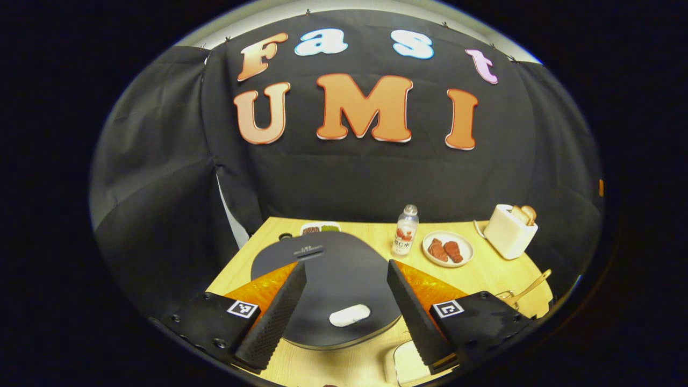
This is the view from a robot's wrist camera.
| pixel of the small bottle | <406, 230> |
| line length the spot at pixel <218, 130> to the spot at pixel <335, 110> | 0.632 m. |
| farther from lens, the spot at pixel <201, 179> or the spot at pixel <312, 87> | The spot at pixel <201, 179>. |
